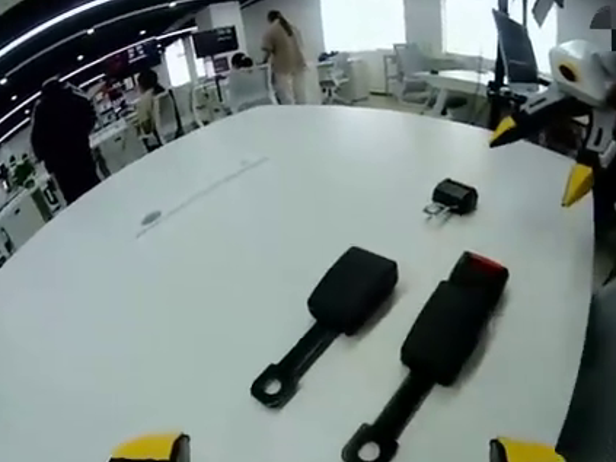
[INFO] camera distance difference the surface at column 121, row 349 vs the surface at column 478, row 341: 6.2 cm
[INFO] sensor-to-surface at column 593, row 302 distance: 21.4 cm
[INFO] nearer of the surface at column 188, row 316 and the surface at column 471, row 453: the surface at column 471, row 453
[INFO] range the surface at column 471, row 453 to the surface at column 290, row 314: 18.7 cm
